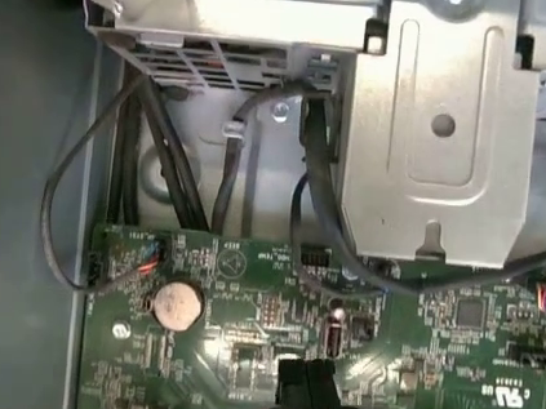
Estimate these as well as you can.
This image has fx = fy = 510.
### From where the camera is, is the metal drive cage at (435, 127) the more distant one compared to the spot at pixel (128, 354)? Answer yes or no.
No.

